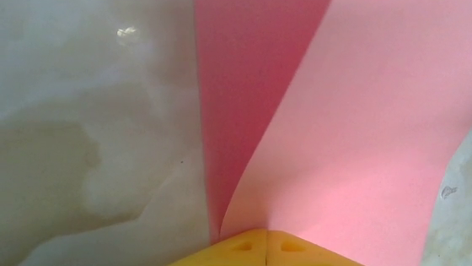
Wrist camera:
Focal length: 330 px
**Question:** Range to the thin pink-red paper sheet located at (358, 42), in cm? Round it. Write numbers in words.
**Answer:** nine centimetres

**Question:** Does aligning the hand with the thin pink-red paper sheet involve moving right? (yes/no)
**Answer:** yes

